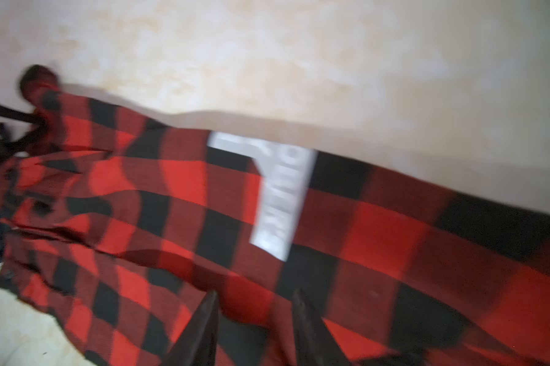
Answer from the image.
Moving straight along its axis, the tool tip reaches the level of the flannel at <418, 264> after 2.3 cm.
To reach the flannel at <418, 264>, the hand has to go right.
